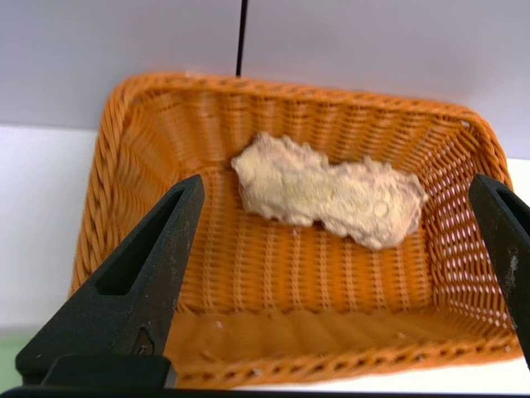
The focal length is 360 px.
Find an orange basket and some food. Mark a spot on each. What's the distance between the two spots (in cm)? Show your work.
Orange basket: at (307, 308), depth ≈ 28.7 cm
Food: at (364, 198), depth ≈ 27.6 cm
Offset in the image plane ≈ 9.8 cm
Depth offset = 28.7 − 27.6 = 1.1 cm
Straight-line distance = √(offset in the image plane² + depth offset²) = √(9.8² + 1.1²) = 9.9 cm
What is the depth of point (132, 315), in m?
0.070
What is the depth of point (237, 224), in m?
0.299
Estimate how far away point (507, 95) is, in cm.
29.8
